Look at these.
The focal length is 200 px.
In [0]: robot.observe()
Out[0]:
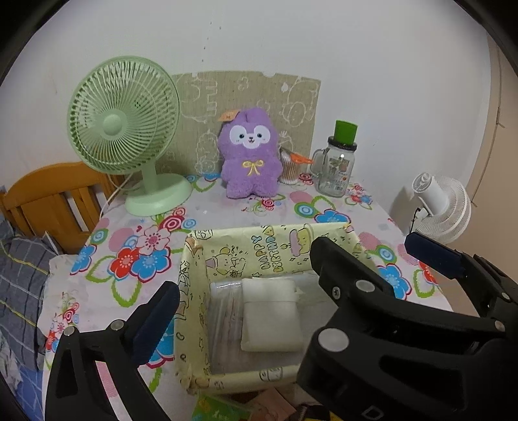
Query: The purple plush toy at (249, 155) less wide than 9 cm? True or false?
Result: false
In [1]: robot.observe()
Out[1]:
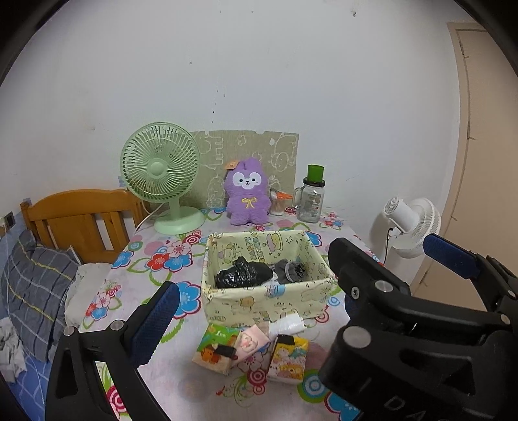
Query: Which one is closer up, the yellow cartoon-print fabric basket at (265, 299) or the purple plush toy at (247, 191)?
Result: the yellow cartoon-print fabric basket
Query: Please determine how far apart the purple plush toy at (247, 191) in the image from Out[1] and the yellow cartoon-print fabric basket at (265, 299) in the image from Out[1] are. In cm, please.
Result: 39.8 cm
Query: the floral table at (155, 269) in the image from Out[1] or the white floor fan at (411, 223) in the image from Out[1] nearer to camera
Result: the floral table
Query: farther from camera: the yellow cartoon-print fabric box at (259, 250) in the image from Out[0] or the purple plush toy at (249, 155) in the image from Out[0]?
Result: the purple plush toy
